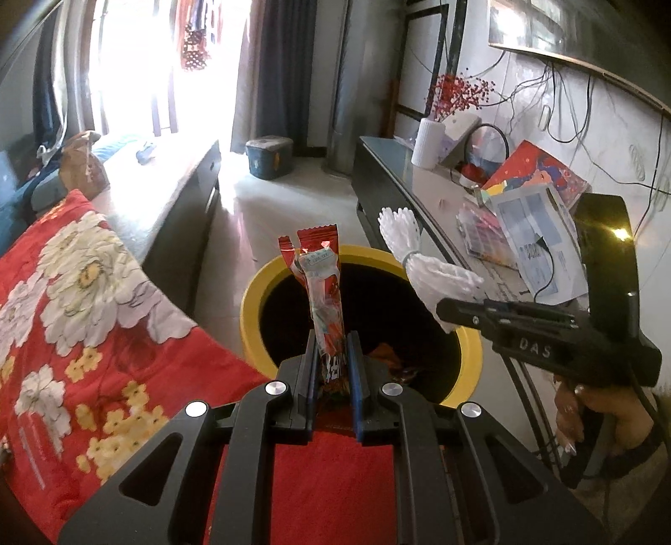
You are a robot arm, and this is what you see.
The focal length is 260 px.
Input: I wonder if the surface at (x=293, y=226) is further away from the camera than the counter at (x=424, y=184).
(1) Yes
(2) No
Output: (1) Yes
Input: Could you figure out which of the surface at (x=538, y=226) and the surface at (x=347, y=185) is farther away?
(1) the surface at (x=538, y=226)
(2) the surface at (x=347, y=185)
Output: (2) the surface at (x=347, y=185)
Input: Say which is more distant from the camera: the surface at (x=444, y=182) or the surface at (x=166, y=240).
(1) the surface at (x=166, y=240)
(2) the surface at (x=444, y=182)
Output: (2) the surface at (x=444, y=182)
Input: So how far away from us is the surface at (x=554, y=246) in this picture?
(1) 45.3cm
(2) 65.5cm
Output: (1) 45.3cm
